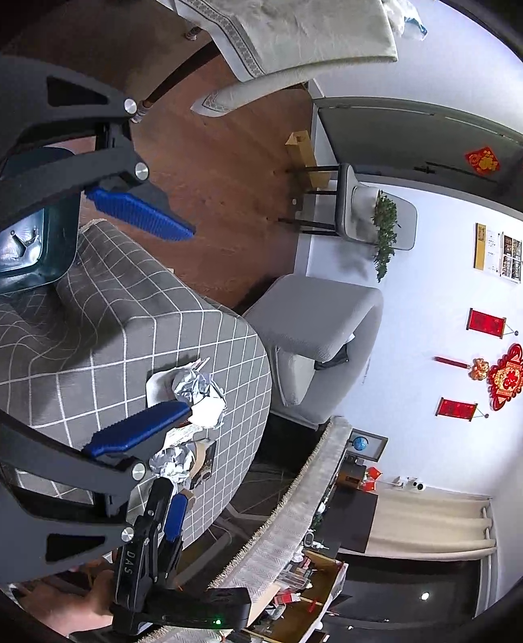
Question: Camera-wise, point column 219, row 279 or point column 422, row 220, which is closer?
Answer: point column 219, row 279

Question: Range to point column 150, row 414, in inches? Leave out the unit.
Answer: 3.8

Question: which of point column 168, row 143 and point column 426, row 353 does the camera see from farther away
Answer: point column 426, row 353

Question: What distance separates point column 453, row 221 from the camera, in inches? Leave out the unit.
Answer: 44.8

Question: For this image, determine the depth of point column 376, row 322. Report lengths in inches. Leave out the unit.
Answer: 54.2

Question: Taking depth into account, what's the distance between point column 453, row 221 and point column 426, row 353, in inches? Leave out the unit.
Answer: 35.8

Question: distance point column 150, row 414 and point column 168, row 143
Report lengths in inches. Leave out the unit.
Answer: 35.0

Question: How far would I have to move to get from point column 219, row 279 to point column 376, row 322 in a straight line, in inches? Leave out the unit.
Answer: 37.8

